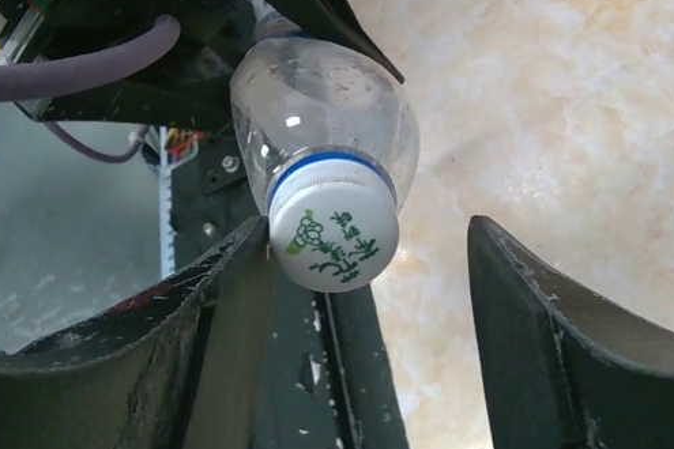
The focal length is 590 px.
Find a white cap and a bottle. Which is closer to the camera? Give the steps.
White cap: at (332, 200), depth ≈ 13.3 cm
Bottle: at (324, 116), depth ≈ 17.7 cm
Depths: 13.3 < 17.7
Answer: white cap
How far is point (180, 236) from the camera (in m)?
0.46
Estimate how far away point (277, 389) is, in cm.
37.1
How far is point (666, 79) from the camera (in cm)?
34.8
